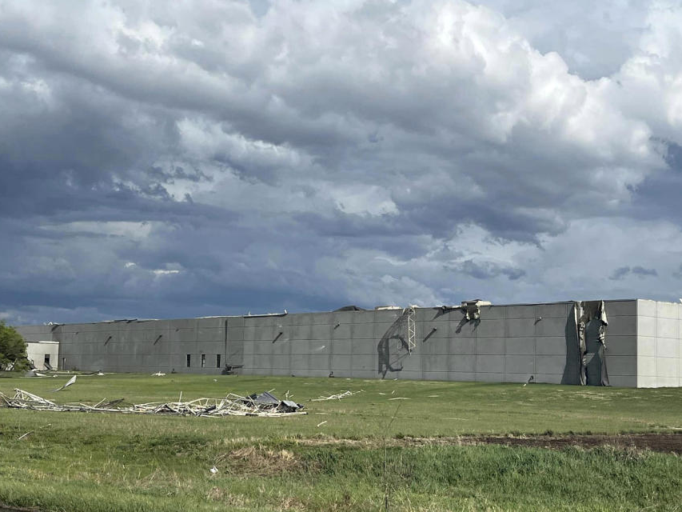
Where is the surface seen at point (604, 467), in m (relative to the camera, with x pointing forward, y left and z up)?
(18.61, -6.19, -4.98)

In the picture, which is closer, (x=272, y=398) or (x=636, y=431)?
(x=636, y=431)

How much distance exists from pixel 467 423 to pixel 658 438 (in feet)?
24.5

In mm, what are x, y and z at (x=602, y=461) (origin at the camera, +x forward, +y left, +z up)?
(19250, -6370, -5000)

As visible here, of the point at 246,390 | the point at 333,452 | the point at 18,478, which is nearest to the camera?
the point at 18,478

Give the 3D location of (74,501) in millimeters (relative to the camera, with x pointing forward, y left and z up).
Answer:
(13595, 4635, -4268)

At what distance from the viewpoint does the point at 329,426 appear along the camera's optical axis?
2909 cm

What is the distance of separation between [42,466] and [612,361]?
59774mm

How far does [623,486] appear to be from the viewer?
56.9ft

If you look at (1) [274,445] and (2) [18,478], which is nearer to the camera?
(2) [18,478]

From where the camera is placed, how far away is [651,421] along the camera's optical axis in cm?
3779

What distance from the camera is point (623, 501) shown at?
1616cm

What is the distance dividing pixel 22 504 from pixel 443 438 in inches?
569

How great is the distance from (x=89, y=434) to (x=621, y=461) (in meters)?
15.7

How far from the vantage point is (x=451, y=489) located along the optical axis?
16.9 m

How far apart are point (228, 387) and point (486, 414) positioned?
127 feet

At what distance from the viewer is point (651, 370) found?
229 feet

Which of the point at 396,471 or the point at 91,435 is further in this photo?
the point at 91,435

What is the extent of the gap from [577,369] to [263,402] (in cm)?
4247

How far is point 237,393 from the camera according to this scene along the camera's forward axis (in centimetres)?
6424

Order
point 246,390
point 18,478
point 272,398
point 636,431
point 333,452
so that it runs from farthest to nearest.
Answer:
point 246,390
point 272,398
point 636,431
point 333,452
point 18,478

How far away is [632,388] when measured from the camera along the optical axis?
6718 centimetres

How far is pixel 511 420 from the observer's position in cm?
3535
